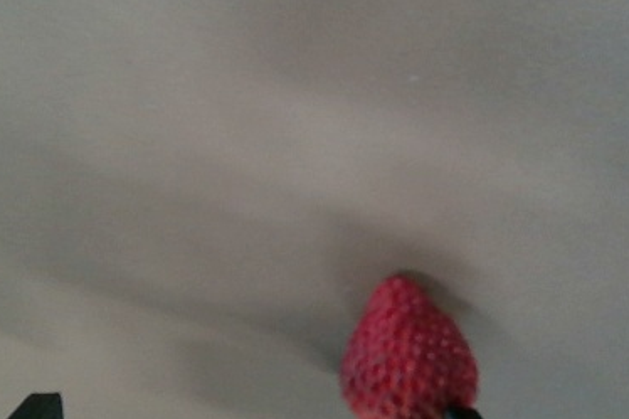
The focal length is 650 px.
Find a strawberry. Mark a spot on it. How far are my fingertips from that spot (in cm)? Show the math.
Where the fingertips would meet: at (260, 411), depth ~ 16.4 cm
Strawberry: at (409, 369), depth ~ 14.1 cm
Ahead = object depth - fingertip depth = 14.1 - 16.4 = -2.3 cm
Right of the fingertips ~ 3.4 cm
Down from the fingertips ~ -1.7 cm
Distance = sqrt(ahead**2 + right**2 + down**2) = sqrt((-2.3)**2 + 3.4**2 + (-1.7)**2) = 4.4 cm
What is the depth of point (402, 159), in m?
0.145
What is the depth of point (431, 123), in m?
0.140
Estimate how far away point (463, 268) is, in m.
0.155
